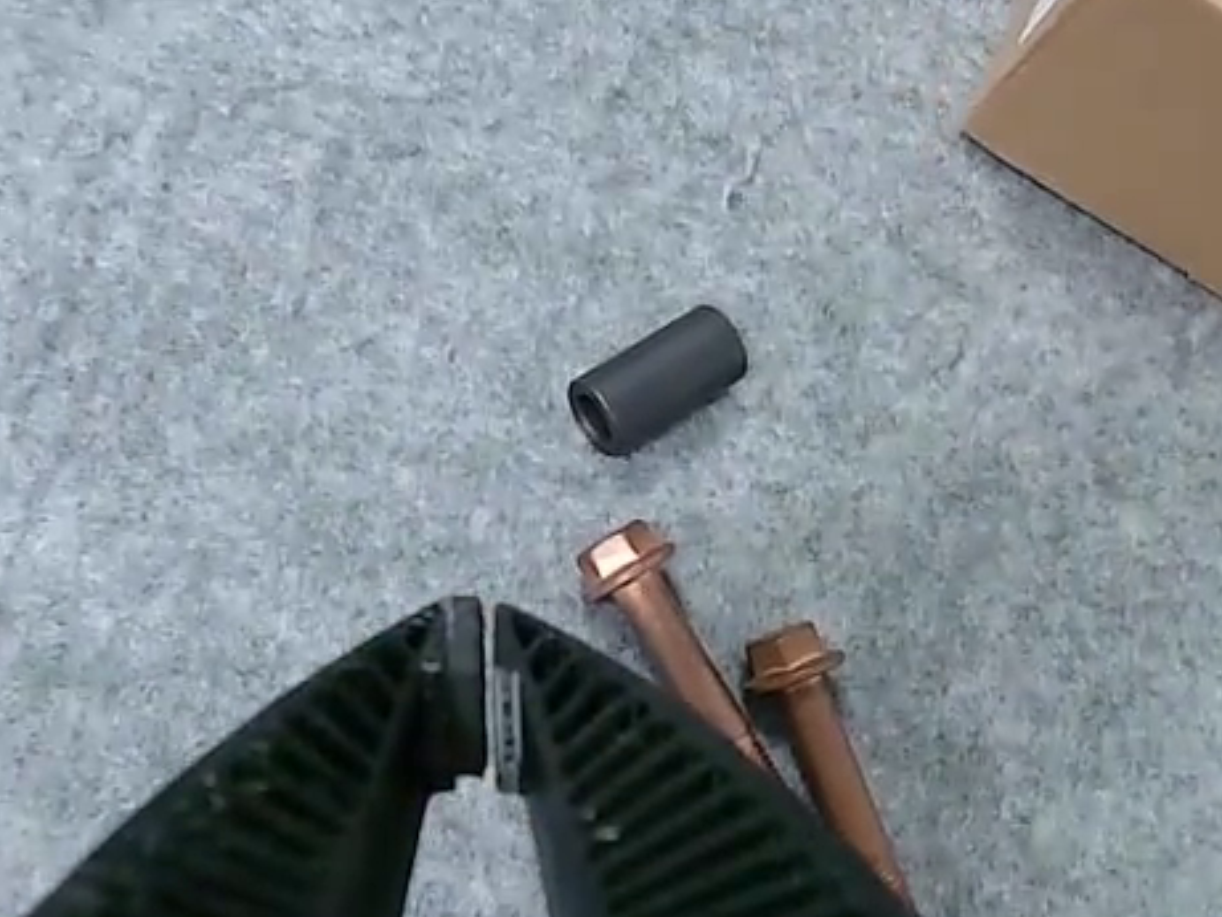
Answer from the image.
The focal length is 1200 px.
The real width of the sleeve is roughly 2 centimetres.
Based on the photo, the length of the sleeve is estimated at 4 centimetres.
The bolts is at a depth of 22 centimetres.
